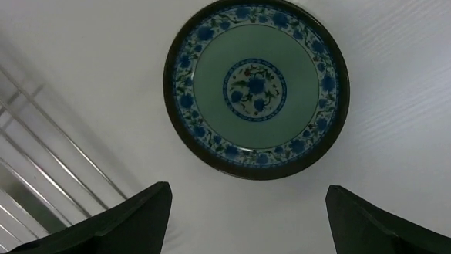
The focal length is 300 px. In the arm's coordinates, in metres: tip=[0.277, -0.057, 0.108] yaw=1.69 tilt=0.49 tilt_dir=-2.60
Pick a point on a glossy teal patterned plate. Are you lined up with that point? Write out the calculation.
Glossy teal patterned plate: pixel (256, 83)
Spot straight below the gripper: (278, 115)
Gap right in the image ≈ -0.019 m
Gap up in the image ≈ 0.027 m
Image right, in the arm's axes = (cos(yaw), sin(yaw)) = (cos(1.69), sin(1.69)) = (-0.119, 0.993)
Image up, in the arm's axes = (-sin(yaw), cos(yaw)) = (-0.993, -0.119)
Move = gap right × image right + gap up × image up = -0.019 × (-0.119, 0.993) + 0.027 × (-0.993, -0.119) = (-0.025, -0.022) m
Target = tip + move = (0.277, -0.057) + (-0.025, -0.022) = (0.252, -0.079) m
Length of the move = √((-0.025)² + (-0.022)²) = 0.033 m
Lined up (within 0.02 m)? 0.033 ≥ 0.02, so no
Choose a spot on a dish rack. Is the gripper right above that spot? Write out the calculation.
Dish rack: pixel (54, 185)
Spot straight below the gripper: (278, 115)
Gap right in the image ≈ -0.256 m
Gap up in the image ≈ -0.099 m
Image right, in the arm's axes = (cos(yaw), sin(yaw)) = (cos(1.69), sin(1.69)) = (-0.119, 0.993)
Image up, in the arm's axes = (-sin(yaw), cos(yaw)) = (-0.993, -0.119)
Move = gap right × image right + gap up × image up = -0.256 × (-0.119, 0.993) + (-0.099) × (-0.993, -0.119) = (0.129, -0.242) m
Target = tip + move = (0.277, -0.057) + (0.129, -0.242) = (0.406, -0.299) m
Length of the move = √(0.129² + (-0.242)²) = 0.274 m
Lined up (within 0.02 m)? 0.274 ≥ 0.02, so no
